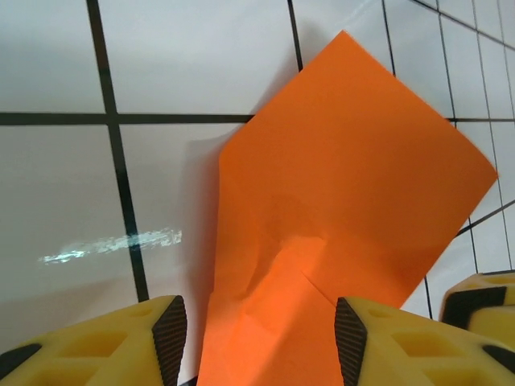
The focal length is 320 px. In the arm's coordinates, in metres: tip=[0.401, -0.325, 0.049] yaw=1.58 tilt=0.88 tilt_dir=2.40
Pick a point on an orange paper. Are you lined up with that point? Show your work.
Orange paper: pixel (349, 184)
Going straight down, the gripper lands at: (198, 293)
Error right in the image ≈ 0.065 m
Error up in the image ≈ 0.046 m
Image right, in the arm's axes = (cos(yaw), sin(yaw)) = (cos(1.58), sin(1.58)) = (-0.009, 1.000)
Image up, in the arm's axes = (-sin(yaw), cos(yaw)) = (-1.000, -0.009)
Move = error right * image right + error up * image up = 0.065 * (-0.009, 1.000) + 0.046 * (-1.000, -0.009) = (-0.047, 0.065) m
Goal = tip + move = (0.401, -0.325) + (-0.047, 0.065) = (0.354, -0.260) m
Length of the move = sqrt((-0.047)^2 + 0.065^2) = 0.080 m
Lined up (within 0.02 m)? 0.080 >= 0.02, so no
